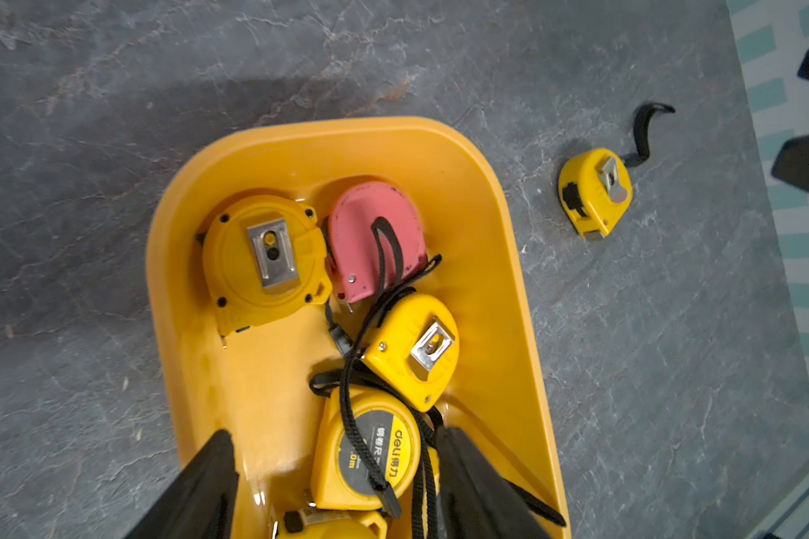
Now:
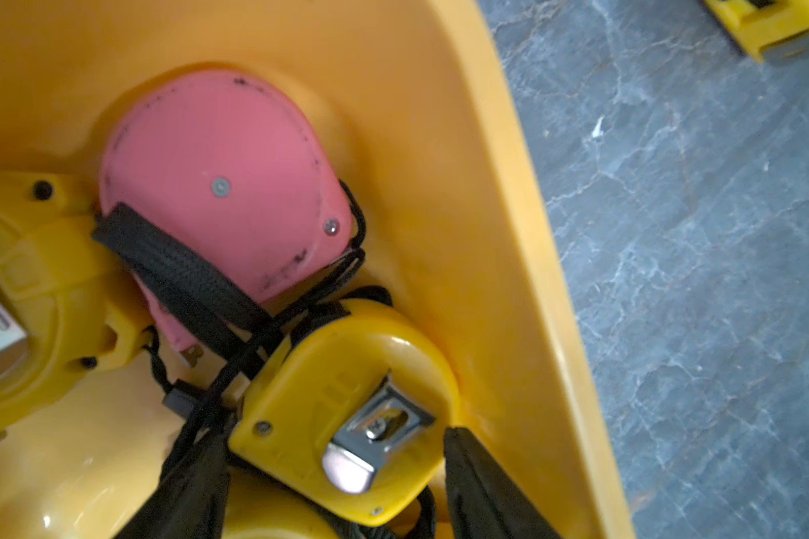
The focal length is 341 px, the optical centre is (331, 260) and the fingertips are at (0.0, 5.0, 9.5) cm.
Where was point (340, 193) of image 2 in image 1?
[424, 244]
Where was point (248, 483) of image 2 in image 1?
[365, 382]
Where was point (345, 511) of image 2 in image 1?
[414, 398]
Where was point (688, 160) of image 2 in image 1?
[558, 274]
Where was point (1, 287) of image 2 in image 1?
[295, 251]
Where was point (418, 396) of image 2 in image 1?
[448, 331]
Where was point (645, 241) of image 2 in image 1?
[542, 308]
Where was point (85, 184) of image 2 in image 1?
[317, 215]
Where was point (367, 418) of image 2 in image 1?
[427, 340]
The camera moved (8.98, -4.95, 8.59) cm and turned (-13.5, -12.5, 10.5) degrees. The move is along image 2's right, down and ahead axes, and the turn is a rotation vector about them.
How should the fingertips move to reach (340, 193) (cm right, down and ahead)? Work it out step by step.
Same point in image 1: (424, 244)
Lens distortion: small
Corrected for the turn = (424, 244) rotated by (13.5, 12.5, -10.5) degrees = (504, 129)
Shift in x = 504 - 340 = 164 px
Pixels from centre = 504 - 331 = 173 px
Depth = (focal length * move right - pixels from centre * move ahead) / shift = (341 * 8.98 - 173 * 8.59) / 164 = (3062.18 - 1486.07) / 164 = 1576.11 / 164 = 9.6 cm
Right of the camera = (x - centre x) * depth / focal length = (340 - 331) * 9.6 / 341 = 0.3 cm
Down from the camera = (y - centre y) * depth / focal length = (193 - 260) * 9.6 / 341 = -1.9 cm
Offset = (right, down, depth) - fingertips = (0.3, -1.9, 9.6) - (0.0, 5.0, 9.5) = (0.3, -6.9, 0.1) cm
Between the fingers? no
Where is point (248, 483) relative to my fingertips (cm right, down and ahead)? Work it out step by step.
Same point in image 1: (365, 382)
Lens distortion: small
Corrected for the turn = (365, 382) rotated by (13.5, 12.5, -10.5) degrees = (454, 286)
Shift in x = 454 - 248 = 206 px
Pixels from centre = 454 - 331 = 123 px
Depth = (focal length * move right - pixels from centre * move ahead) / shift = (341 * 8.98 - 123 * 8.59) / 206 = (3062.18 - 1056.57) / 206 = 2005.61 / 206 = 9.7 cm
Right of the camera ~ -2.4 cm
Down from the camera ~ 6.0 cm
Offset = (right, down, depth) - fingertips = (-2.4, 6.0, 9.7) - (0.0, 5.0, 9.5) = (-2.4, 1.0, 0.2) cm
Between the fingers? maybe
